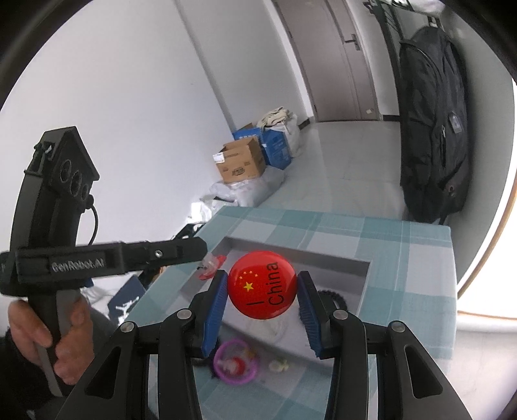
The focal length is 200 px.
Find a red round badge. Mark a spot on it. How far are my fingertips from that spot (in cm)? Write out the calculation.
Where the fingertips would meet: at (265, 279), depth ≈ 12.9 cm
Red round badge: at (261, 284), depth ≈ 11.4 cm
Forward = object depth − fingertip depth = 11.4 − 12.9 = -1.5 cm
Right of the fingertips ≈ -0.2 cm
Down from the fingertips ≈ -0.1 cm
Total distance = √(forward² + right² + down²) = √((-1.5)² + (-0.2)² + (-0.1)²) = 1.5 cm
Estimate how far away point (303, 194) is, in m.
1.146
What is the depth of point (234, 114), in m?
1.362
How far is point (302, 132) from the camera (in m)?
2.091
